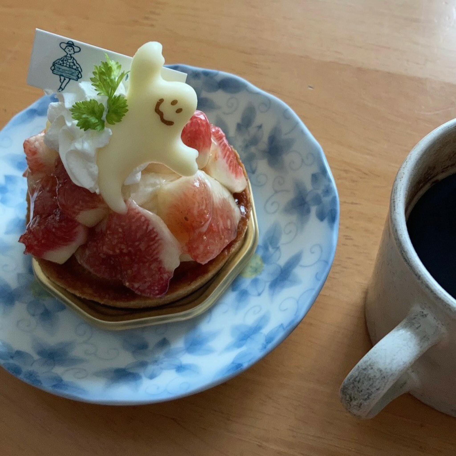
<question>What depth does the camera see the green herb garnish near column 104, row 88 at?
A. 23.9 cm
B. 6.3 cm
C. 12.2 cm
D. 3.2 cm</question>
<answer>A</answer>
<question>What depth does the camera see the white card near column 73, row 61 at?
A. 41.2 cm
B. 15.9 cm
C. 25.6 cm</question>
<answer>C</answer>
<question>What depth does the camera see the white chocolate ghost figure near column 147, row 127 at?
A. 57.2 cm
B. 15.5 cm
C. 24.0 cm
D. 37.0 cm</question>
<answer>C</answer>
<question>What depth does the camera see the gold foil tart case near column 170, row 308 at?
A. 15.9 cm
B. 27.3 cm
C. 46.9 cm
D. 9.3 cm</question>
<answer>B</answer>
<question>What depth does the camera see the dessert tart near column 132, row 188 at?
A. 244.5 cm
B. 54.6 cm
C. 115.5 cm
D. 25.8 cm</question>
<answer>D</answer>
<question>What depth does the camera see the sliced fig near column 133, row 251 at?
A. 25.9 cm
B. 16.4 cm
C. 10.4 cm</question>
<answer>A</answer>
